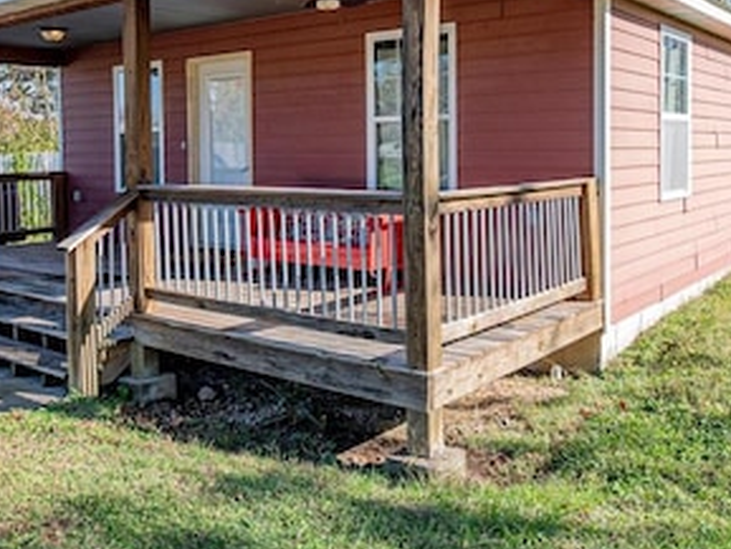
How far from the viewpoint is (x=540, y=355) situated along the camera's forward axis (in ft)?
17.2

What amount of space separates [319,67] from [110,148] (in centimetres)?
329

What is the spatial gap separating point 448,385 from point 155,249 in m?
2.48

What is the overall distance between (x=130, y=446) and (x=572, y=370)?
3.23 m

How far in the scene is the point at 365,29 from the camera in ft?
23.0

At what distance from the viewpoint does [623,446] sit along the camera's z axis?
4.56 meters

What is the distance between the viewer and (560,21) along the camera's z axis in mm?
5953

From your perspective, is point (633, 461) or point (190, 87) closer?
point (633, 461)

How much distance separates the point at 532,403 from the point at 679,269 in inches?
111

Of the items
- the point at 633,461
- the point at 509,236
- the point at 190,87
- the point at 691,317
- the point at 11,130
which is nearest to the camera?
the point at 633,461

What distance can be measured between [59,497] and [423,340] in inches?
73.1

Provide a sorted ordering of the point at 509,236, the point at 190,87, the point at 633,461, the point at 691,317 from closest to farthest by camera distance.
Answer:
1. the point at 633,461
2. the point at 509,236
3. the point at 691,317
4. the point at 190,87

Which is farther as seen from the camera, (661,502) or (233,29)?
(233,29)

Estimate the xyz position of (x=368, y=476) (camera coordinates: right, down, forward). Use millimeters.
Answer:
(7, 1008, 4291)

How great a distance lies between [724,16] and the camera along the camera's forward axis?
734 cm

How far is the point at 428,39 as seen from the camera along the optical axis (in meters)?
3.87

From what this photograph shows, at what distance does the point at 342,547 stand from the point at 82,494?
4.29 ft

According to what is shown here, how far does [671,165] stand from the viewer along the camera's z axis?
7.23 meters

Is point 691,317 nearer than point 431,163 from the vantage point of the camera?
No

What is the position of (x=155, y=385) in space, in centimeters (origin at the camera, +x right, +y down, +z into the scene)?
(-140, 72, 552)

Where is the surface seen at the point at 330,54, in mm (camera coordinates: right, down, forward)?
(-327, -2021, 7339)

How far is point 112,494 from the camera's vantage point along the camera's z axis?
3.88m

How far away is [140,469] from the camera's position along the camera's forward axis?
13.9 ft
